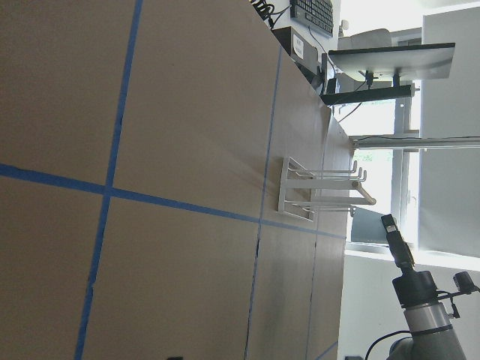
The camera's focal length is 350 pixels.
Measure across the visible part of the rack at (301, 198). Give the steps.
Physical size: about 19.3 cm
Edges: (280, 188), (367, 193)
Size in the image = sqrt((367 - 280)^2 + (193 - 188)^2) = 87 px
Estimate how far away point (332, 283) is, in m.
1.251
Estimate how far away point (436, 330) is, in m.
0.686
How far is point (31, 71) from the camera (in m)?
0.312
